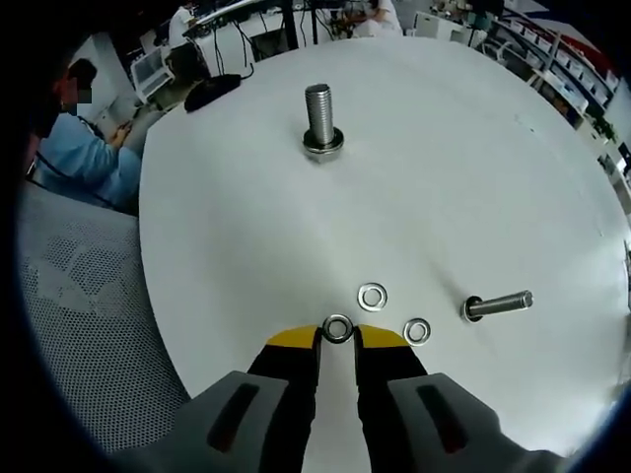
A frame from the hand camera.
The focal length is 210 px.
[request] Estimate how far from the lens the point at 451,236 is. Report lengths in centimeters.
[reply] about 14.3 cm
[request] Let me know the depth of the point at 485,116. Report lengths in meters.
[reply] about 0.212 m
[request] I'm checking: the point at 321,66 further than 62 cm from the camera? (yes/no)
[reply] no
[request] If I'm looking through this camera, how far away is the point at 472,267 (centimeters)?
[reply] about 13.1 cm
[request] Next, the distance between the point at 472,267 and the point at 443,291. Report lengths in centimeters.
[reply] about 3.3 cm
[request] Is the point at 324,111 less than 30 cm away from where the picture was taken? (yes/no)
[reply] yes
